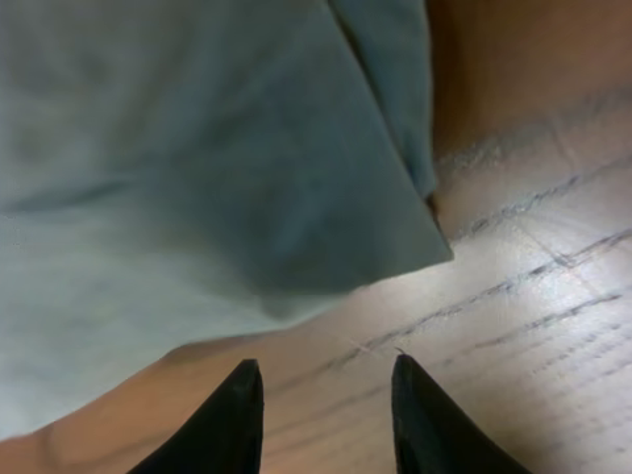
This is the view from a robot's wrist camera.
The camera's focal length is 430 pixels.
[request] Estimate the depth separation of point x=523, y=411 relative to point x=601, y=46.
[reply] 1.9 inches.
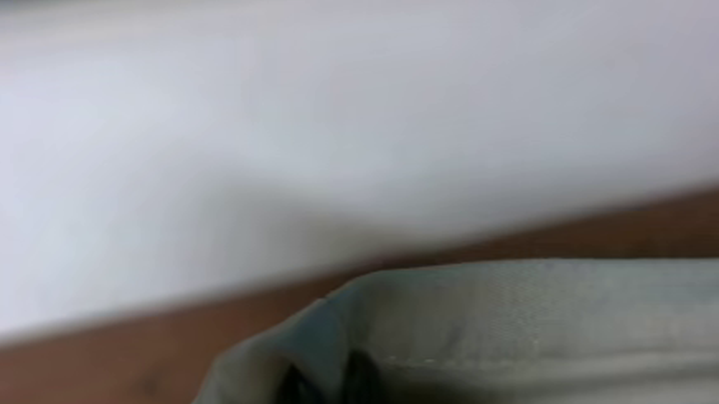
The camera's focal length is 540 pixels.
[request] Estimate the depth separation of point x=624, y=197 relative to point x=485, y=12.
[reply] 10.5 inches.
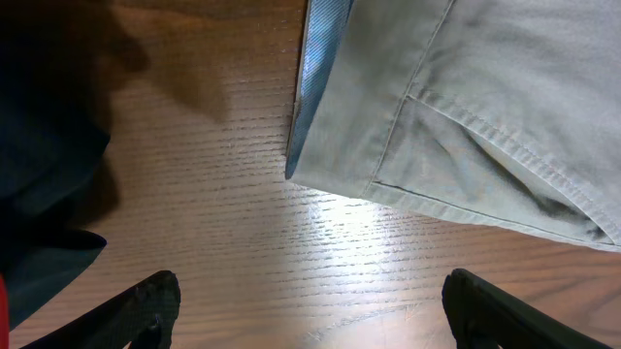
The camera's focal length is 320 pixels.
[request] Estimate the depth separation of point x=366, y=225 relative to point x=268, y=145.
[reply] 1.0 inches.
